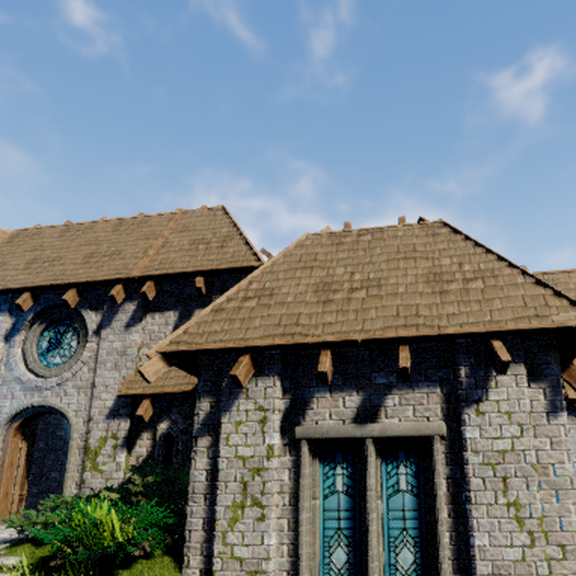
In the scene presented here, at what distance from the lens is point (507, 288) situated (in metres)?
7.69

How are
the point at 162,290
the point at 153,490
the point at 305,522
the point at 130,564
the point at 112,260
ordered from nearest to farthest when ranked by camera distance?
the point at 305,522 → the point at 130,564 → the point at 153,490 → the point at 162,290 → the point at 112,260

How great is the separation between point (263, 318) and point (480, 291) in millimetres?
3692

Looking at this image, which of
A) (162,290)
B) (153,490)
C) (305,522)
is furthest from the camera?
(162,290)

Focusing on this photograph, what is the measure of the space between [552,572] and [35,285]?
13.2 meters

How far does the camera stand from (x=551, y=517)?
237 inches

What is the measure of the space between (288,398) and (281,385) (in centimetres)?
26

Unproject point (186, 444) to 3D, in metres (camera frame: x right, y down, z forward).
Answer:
(-2.34, 3.66, 11.10)

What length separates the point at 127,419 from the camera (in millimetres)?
11610

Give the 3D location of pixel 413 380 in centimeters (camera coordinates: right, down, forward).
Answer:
(201, 148, 738)

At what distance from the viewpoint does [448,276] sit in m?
8.31

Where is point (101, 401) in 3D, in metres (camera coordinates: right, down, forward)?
(-4.47, 2.83, 12.01)

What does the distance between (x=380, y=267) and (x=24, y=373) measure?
381 inches

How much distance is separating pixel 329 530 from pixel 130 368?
7074 mm

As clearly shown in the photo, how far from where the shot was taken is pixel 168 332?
12.5 meters

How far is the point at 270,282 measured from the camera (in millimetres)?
9443

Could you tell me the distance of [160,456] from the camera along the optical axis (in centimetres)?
1106

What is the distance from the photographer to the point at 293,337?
7.84m

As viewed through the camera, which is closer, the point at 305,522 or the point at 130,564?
the point at 305,522

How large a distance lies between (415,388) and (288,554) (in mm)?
3209

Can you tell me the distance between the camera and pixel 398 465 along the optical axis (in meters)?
7.03

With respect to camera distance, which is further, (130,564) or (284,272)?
(284,272)
